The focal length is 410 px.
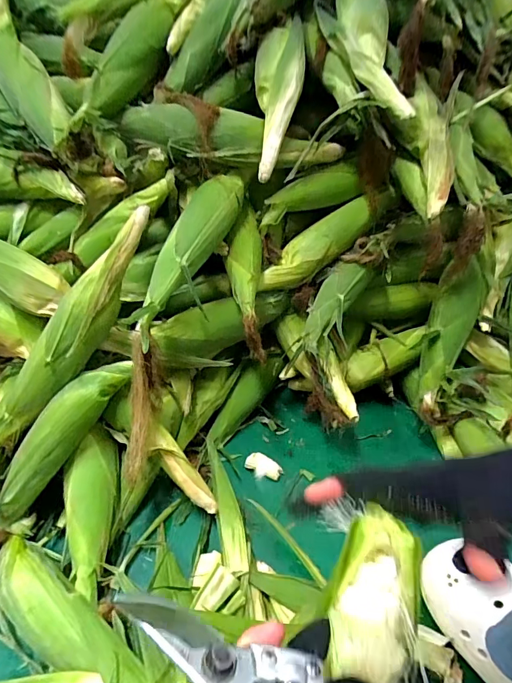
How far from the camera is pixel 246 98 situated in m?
0.660

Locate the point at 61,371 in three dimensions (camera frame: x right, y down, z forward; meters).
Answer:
(-0.245, 0.038, 0.513)

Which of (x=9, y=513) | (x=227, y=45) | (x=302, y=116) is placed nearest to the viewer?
(x=9, y=513)

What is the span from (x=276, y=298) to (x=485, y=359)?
0.372 metres

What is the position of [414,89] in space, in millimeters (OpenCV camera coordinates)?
(220, -349, 564)

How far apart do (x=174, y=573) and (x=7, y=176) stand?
0.611 metres

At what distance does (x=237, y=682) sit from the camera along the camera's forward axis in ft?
0.600

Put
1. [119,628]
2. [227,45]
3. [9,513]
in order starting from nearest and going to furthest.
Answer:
[119,628] → [9,513] → [227,45]

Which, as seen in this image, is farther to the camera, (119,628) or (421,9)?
(421,9)

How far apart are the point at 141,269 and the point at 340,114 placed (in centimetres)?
36.5

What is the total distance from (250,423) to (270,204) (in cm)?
36.3

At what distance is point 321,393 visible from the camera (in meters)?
0.618

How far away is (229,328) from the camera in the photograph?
0.616 meters

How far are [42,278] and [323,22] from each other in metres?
0.540

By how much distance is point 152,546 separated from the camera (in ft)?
1.783

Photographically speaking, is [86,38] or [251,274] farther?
[86,38]

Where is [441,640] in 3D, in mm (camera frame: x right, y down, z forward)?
(211, 339, 460)

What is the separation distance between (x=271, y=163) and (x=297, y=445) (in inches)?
17.46

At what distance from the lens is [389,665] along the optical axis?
7.30 inches

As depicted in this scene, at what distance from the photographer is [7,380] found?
22.17 inches

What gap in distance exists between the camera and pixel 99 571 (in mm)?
494

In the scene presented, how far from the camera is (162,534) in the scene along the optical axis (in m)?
0.565
